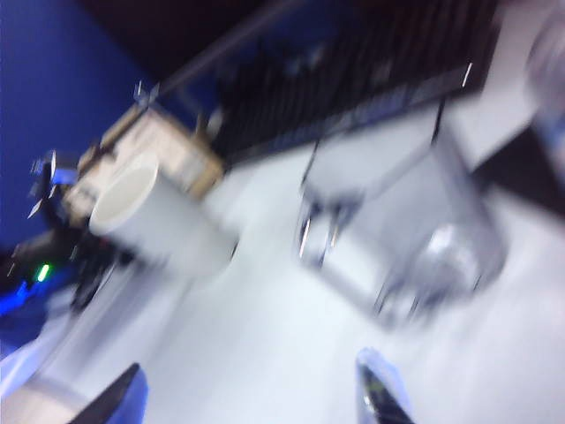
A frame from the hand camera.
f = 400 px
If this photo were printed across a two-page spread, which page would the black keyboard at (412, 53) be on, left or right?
Right
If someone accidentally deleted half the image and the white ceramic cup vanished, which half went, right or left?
Left
